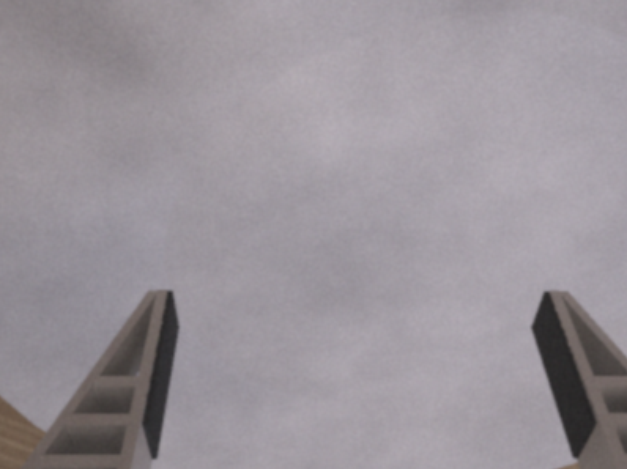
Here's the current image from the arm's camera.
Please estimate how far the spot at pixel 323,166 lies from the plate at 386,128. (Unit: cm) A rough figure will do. Approx. 2 cm
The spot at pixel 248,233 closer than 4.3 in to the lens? No
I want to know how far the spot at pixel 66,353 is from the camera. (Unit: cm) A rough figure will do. Approx. 19 cm
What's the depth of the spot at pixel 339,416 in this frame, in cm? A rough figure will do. Approx. 24 cm
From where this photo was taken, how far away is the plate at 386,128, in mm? Approx. 156 mm
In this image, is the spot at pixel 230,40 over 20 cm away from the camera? No
